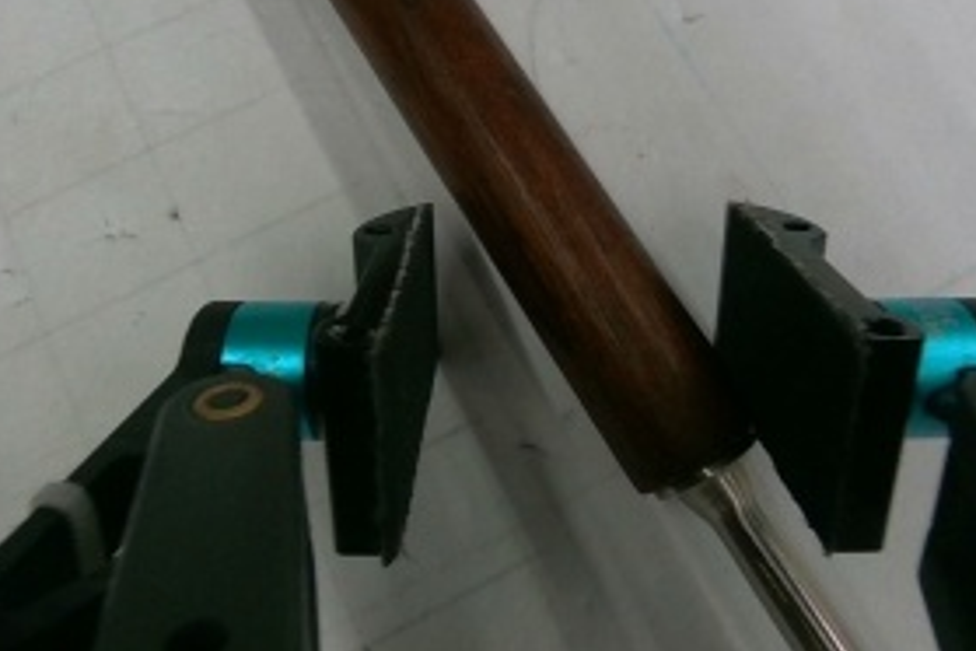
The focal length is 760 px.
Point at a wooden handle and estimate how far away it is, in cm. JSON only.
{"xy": [631, 351], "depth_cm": 9.0}
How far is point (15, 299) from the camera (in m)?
0.109
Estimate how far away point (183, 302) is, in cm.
10.9
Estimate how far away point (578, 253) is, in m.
0.092
